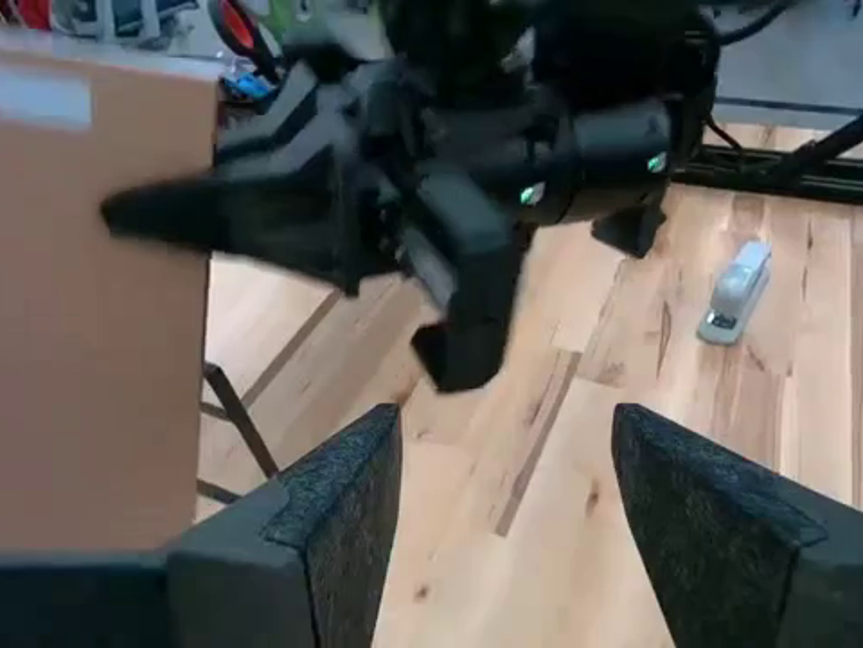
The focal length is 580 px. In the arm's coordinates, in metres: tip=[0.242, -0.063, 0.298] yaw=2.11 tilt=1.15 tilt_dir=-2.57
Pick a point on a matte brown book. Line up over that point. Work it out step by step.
Matte brown book: at (44, 306)
Where the gripper would land: below the image
Offset right in the image: about -0.143 m
Offset up in the image: about 0.070 m
Image right, in the arm's axes = (cos(yaw), sin(yaw)) = (cos(2.11), sin(2.11)) = (-0.513, 0.858)
Image up, in the arm's axes = (-sin(yaw), cos(yaw)) = (-0.858, -0.513)
Move = offset right * image right + offset up * image up = -0.143 * (-0.513, 0.858) + 0.070 * (-0.858, -0.513) = (0.013, -0.159) m
Target = tip + move = (0.242, -0.063) + (0.013, -0.159) = (0.255, -0.222) m
Length of the move = sqrt(0.013^2 + (-0.159)^2) = 0.160 m
Lined up before moving (within 0.02 m)? 0.160 >= 0.02, so no
